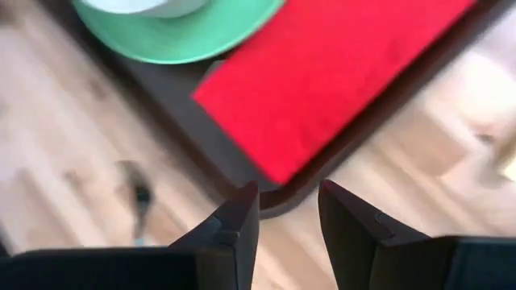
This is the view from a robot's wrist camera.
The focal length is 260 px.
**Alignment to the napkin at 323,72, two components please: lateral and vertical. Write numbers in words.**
four centimetres to the right, then three centimetres up

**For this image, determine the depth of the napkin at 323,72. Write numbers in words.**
twenty-three centimetres

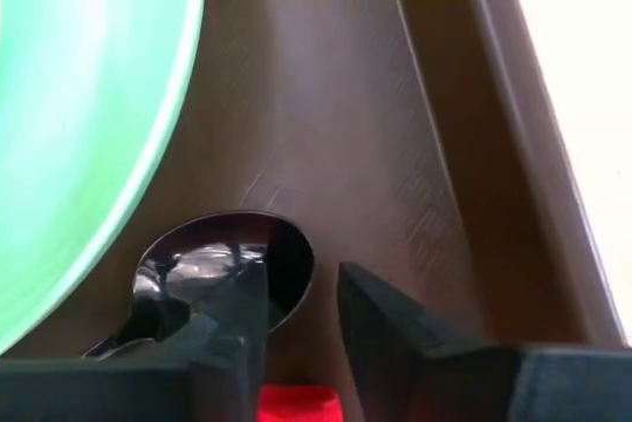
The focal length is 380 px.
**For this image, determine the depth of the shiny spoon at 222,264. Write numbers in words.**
twelve centimetres

